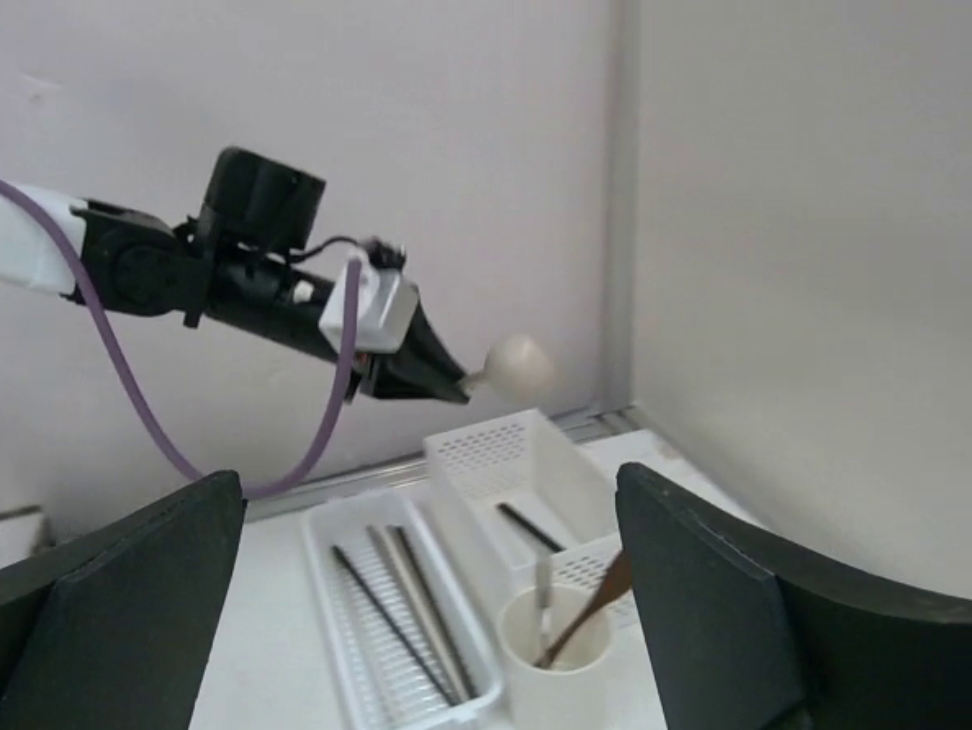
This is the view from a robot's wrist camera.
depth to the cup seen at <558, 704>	409mm
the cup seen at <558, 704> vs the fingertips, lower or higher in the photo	lower
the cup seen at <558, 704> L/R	right
